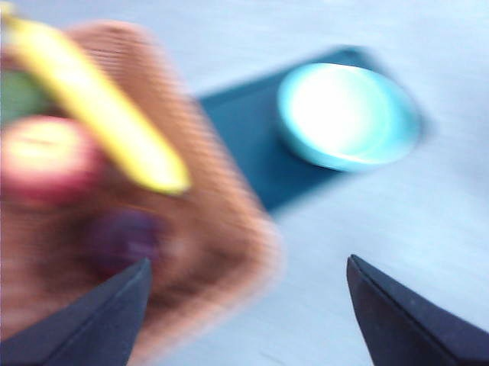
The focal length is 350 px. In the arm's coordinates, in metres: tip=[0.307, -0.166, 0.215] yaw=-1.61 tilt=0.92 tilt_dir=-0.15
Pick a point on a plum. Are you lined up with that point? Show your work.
Plum: pixel (123, 240)
Going straight down, the gripper lands at: (217, 341)
Gap right in the image ≈ -0.072 m
Gap up in the image ≈ 0.052 m
Image right, in the arm's axes = (cos(yaw), sin(yaw)) = (cos(-1.61), sin(-1.61)) = (-0.039, -0.999)
Image up, in the arm's axes = (-sin(yaw), cos(yaw)) = (0.999, -0.039)
Move = gap right × image right + gap up × image up = -0.072 × (-0.039, -0.999) + 0.052 × (0.999, -0.039) = (0.055, 0.070) m
New position = tip + move = (0.307, -0.166) + (0.055, 0.070) = (0.362, -0.096) m
Length of the move = √(0.055² + 0.070²) = 0.089 m
Lined up (within 0.02 m)? 0.089 ≥ 0.02, so no
